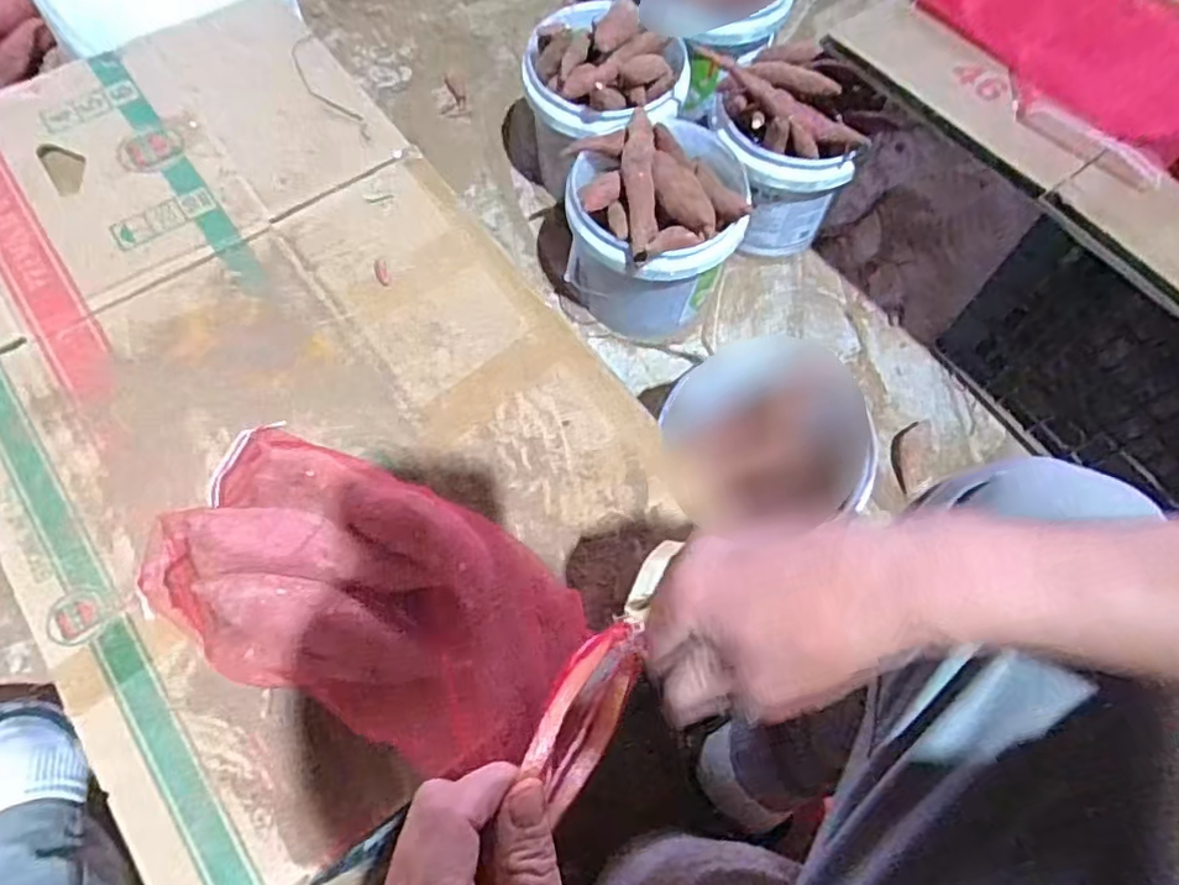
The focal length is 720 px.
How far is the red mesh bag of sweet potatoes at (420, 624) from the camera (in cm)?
40.3
